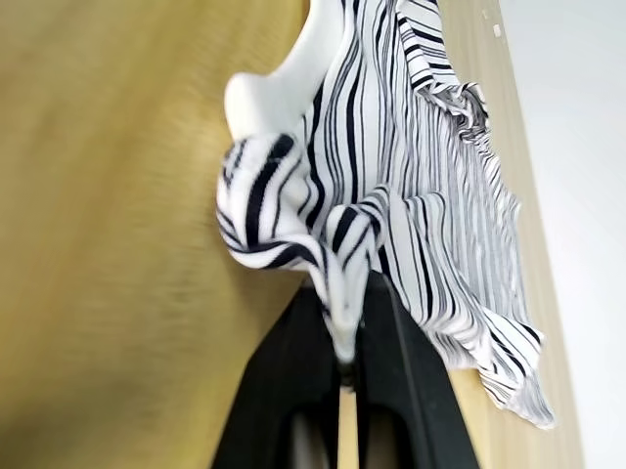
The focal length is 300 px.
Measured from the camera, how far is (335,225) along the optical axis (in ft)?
0.246

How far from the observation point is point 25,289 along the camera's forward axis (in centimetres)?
6.8

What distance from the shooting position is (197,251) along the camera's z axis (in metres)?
0.089

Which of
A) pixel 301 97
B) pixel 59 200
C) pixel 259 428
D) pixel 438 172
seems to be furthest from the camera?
pixel 438 172

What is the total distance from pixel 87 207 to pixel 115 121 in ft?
0.088

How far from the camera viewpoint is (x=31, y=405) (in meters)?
0.068

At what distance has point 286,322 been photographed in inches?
2.53

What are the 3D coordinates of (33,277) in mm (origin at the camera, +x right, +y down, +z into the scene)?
(-65, 6, 68)

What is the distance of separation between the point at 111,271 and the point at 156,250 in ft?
0.039

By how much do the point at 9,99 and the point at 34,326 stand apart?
5.6cm

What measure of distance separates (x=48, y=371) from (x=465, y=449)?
0.298 ft

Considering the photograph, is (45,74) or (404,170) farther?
(404,170)

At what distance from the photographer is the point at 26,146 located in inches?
2.86

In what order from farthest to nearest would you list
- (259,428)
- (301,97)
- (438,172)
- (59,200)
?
(438,172) > (301,97) > (59,200) > (259,428)

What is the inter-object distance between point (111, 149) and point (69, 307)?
4.5cm

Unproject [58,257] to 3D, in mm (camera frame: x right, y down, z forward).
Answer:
(-63, 2, 72)

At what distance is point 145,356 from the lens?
80mm

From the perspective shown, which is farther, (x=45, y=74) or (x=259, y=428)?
(x=45, y=74)

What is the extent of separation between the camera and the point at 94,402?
0.074 meters

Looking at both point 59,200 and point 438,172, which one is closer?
point 59,200

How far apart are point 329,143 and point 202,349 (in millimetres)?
96

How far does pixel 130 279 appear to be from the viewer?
7.9 cm

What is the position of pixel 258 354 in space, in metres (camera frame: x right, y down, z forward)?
(-0.012, 0.021, 0.062)
